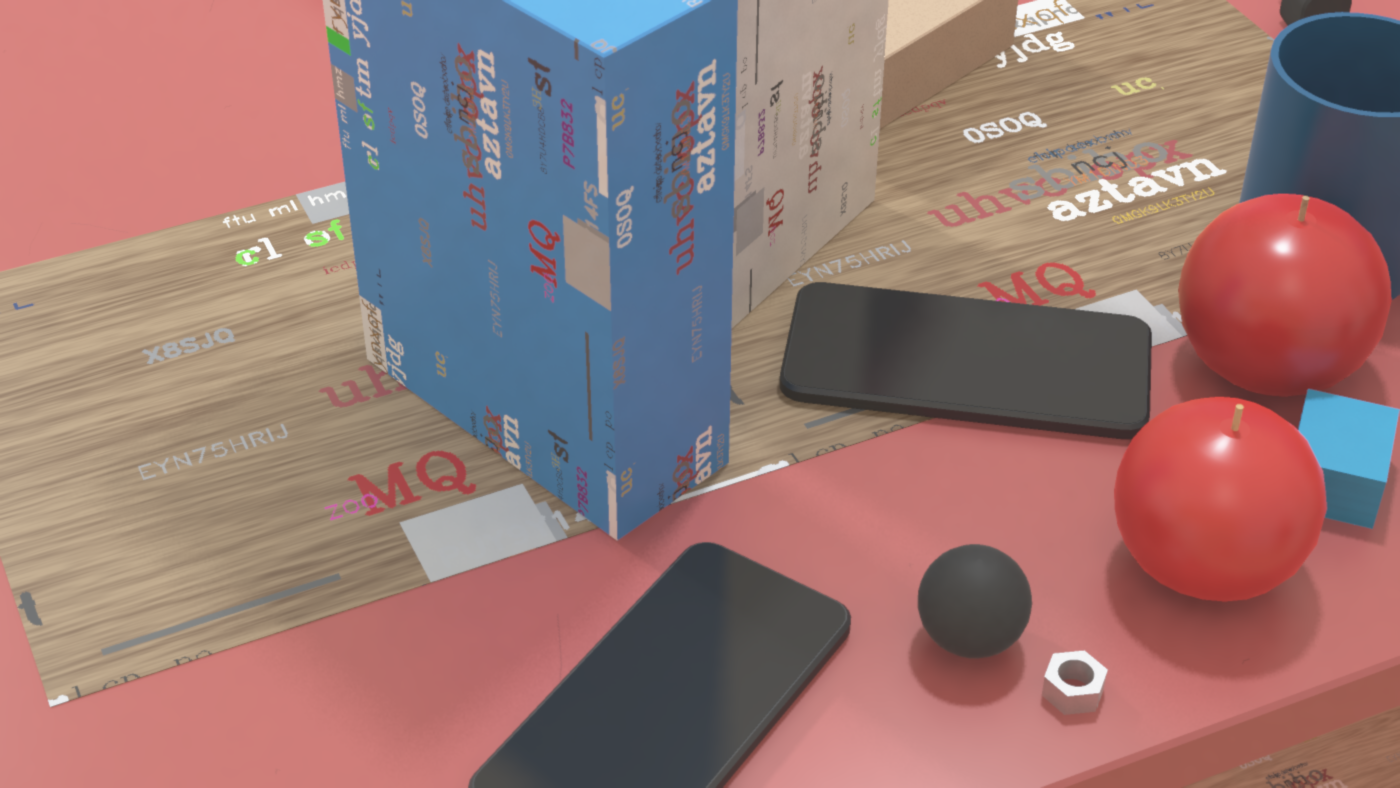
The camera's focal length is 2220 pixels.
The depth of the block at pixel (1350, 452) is 827 mm.
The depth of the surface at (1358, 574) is 813 mm.
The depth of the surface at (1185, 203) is 982 mm.
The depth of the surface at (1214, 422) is 774 mm.
